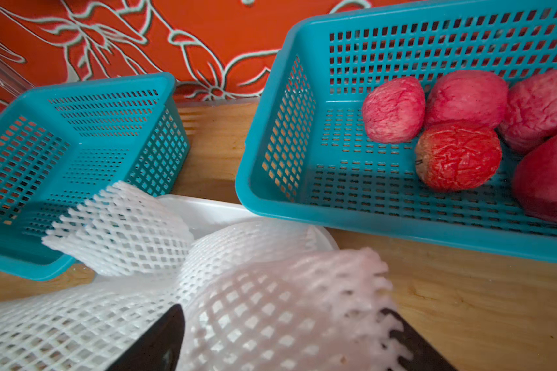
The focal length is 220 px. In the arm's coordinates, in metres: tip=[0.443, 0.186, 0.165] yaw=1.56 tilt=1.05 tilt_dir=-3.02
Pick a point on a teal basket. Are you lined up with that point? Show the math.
Teal basket: at (316, 175)
Where the gripper would land if lowered straight down: (316, 330)
Gap right in the picture ≈ 0.015 m
Gap up in the picture ≈ 0.167 m
Picture right, in the arm's axes = (cos(yaw), sin(yaw)) = (cos(1.56), sin(1.56)) = (0.011, 1.000)
Picture up, in the arm's axes = (-sin(yaw), cos(yaw)) = (-1.000, 0.011)
Move = gap right · picture right + gap up · picture up = 0.015 · (0.011, 1.000) + 0.167 · (-1.000, 0.011) = (-0.167, 0.017) m
Target = tip + move = (0.443, 0.186) + (-0.167, 0.017) = (0.276, 0.203) m
Distance to move = √((-0.167)² + 0.017²) = 0.168 m
Lined up (within 0.02 m)? 0.168 ≥ 0.02, so no
